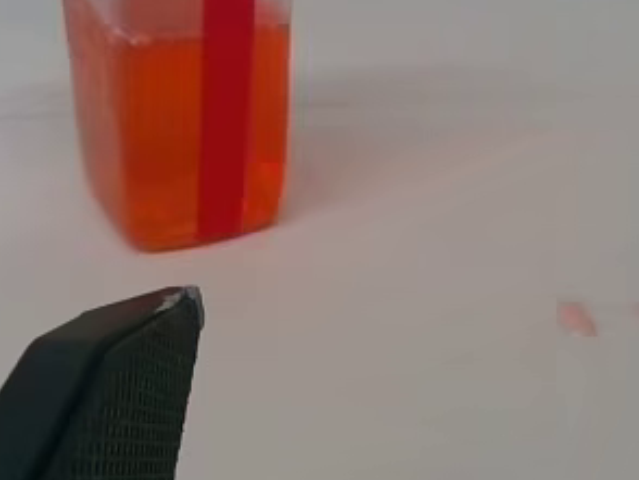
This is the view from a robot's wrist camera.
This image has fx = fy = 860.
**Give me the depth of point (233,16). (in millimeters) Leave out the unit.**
183

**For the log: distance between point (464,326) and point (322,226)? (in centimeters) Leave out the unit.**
5.0

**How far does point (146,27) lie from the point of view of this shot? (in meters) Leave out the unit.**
0.179

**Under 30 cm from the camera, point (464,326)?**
Yes

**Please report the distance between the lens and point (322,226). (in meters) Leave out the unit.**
0.226

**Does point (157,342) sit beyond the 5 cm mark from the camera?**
Yes

